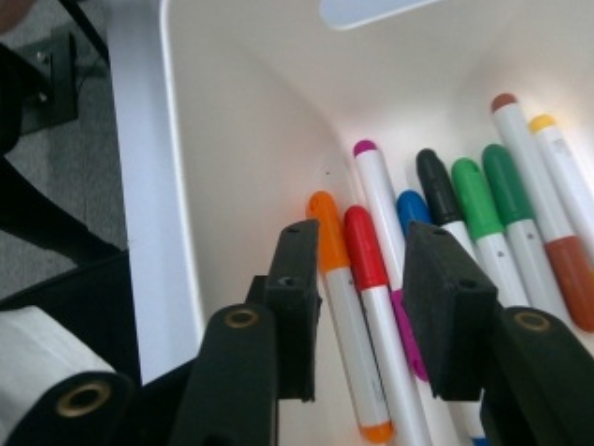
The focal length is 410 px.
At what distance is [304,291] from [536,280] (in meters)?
0.167

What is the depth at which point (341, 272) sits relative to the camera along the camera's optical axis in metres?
0.213

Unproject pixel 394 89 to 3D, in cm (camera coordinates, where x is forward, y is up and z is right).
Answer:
(21.8, 7.3, 5.3)

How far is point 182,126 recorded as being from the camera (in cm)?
11.3

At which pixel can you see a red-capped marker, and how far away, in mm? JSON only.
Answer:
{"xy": [362, 250], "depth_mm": 215}

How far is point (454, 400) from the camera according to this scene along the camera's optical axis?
78 mm

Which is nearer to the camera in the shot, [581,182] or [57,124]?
[581,182]

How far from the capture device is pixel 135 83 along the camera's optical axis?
1.008 ft

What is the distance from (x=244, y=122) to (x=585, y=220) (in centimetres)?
17.5

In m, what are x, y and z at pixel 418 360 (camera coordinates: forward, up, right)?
(0.196, -0.068, 0.060)

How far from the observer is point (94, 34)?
37.9 cm

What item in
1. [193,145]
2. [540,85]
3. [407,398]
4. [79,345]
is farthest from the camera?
[79,345]

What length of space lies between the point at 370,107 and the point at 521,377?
194mm

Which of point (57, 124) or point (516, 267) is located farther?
point (57, 124)

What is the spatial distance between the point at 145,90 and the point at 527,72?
25.3 cm

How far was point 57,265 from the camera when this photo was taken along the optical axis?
1091 millimetres

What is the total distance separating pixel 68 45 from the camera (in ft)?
4.203

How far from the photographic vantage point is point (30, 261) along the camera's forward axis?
1109 millimetres
